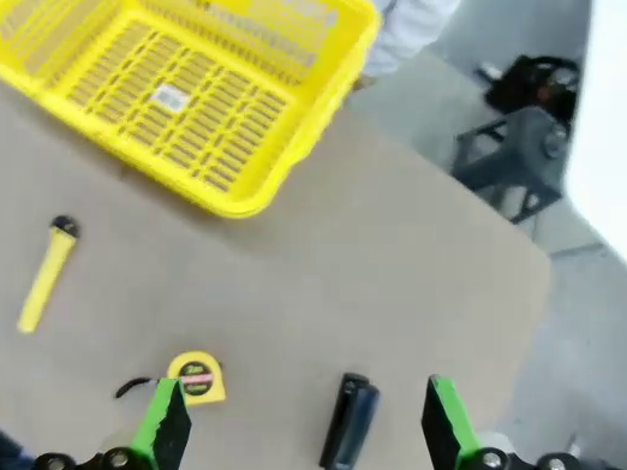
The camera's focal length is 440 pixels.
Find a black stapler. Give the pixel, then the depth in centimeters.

(348,423), 44.7 cm

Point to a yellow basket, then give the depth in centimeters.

(172,75), 51.4 cm

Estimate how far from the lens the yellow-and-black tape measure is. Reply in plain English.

The camera is 44.2 cm from the yellow-and-black tape measure.

